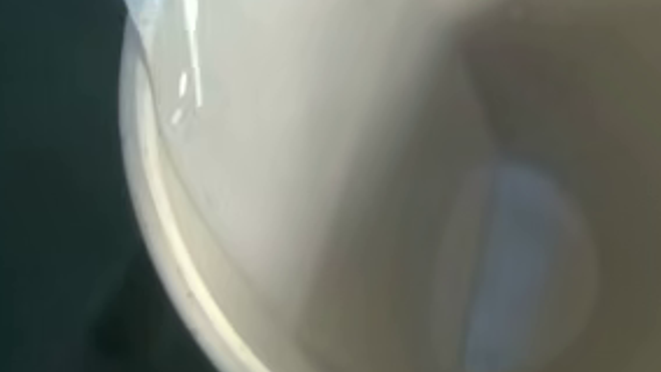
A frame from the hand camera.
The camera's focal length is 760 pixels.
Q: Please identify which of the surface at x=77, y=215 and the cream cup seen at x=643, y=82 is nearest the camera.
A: The cream cup seen at x=643, y=82.
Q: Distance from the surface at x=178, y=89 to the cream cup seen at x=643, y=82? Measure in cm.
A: 7.3 centimeters.
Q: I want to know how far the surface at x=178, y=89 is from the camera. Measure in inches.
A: 3.0 inches.
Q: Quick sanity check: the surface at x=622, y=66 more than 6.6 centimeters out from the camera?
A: Yes.
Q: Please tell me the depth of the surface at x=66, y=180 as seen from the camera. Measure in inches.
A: 10.3 inches.
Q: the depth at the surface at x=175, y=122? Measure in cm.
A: 7.5 centimeters.
